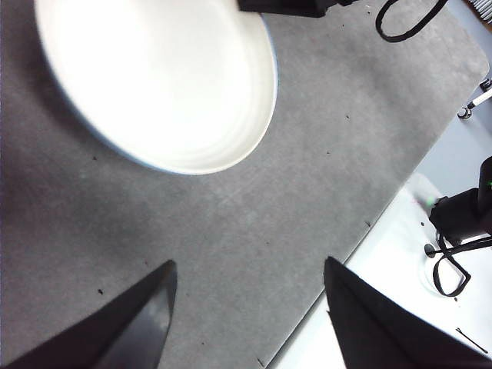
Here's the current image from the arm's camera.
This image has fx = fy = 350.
**How far should the hand move laterally to line up with the white plate located at column 171, row 78 in cm? Tell me briefly.**
Approximately 7.4 cm left.

**how far do I still have to push forward to be even with the white plate located at column 171, row 78
In cm, please. Tell me briefly.**
That'd be 22.7 cm.

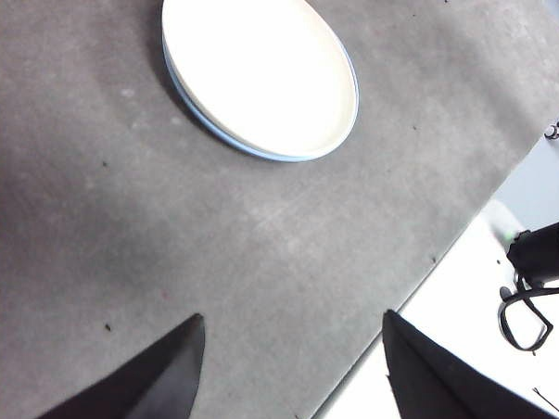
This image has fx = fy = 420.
**How far should the hand move laterally to line up with the white plate located at column 262, row 69 in cm? Tell me briefly.**
Approximately 3.4 cm left.

**how far do I still have to push forward to be even with the white plate located at column 262, row 69
In cm, please. Tell me briefly.**
That'd be 34.7 cm.

